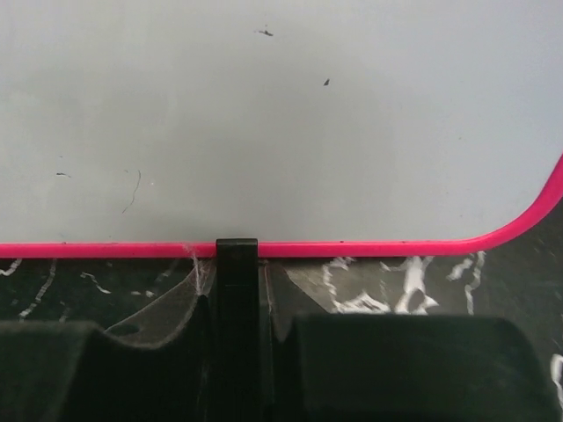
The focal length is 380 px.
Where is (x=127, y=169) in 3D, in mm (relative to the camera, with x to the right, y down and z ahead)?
(-51, -14, 123)

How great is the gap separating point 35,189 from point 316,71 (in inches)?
4.03

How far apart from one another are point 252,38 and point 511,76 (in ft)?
0.246

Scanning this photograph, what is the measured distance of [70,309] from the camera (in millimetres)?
145

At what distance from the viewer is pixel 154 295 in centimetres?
14.8

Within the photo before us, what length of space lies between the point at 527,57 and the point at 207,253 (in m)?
0.115

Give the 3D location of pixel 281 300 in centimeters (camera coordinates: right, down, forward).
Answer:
(0.0, 2.2, 9.2)

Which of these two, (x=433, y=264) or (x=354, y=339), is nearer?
(x=354, y=339)

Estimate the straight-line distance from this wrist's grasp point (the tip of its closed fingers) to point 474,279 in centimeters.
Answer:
9.5

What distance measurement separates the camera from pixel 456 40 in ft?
0.363

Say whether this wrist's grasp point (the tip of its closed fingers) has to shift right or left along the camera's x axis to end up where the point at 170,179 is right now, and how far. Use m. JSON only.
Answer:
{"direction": "left", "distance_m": 0.021}

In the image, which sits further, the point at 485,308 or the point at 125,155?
the point at 485,308

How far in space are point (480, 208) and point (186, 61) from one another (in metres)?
0.106

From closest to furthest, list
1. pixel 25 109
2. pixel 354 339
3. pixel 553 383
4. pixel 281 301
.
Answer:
1. pixel 354 339
2. pixel 281 301
3. pixel 25 109
4. pixel 553 383

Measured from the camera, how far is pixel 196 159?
12.2 cm

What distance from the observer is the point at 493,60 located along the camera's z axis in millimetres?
111

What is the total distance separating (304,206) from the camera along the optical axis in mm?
131

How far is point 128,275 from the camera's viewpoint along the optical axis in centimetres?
15.0

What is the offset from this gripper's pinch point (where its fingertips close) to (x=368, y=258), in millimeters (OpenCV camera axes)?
(51, 0, 7)

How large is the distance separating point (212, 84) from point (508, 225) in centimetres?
10.9

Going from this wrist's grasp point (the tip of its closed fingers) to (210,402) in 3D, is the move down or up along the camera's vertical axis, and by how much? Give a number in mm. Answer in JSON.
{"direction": "down", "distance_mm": 18}

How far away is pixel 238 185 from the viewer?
126 mm

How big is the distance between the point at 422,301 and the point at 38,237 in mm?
149

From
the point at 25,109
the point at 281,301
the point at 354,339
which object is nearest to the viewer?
the point at 354,339

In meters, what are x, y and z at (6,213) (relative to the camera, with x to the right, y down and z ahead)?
(-0.100, 0.001, 0.132)

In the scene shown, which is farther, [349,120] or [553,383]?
[553,383]

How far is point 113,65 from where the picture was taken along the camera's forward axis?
109mm
